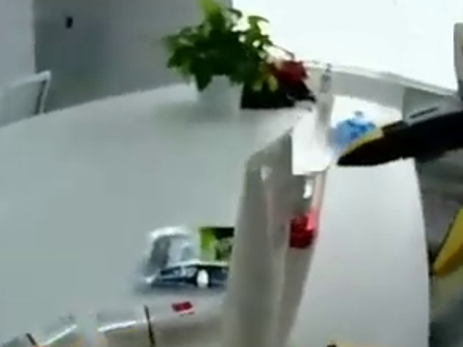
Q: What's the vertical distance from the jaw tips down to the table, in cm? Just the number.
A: 11.9
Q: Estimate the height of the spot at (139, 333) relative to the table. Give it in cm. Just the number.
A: 2.0
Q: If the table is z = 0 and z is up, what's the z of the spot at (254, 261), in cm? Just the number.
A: 13.9
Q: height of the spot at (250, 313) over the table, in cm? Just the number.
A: 10.7
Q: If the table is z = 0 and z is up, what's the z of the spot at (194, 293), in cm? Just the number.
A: 0.0
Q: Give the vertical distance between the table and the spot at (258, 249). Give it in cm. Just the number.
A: 14.5
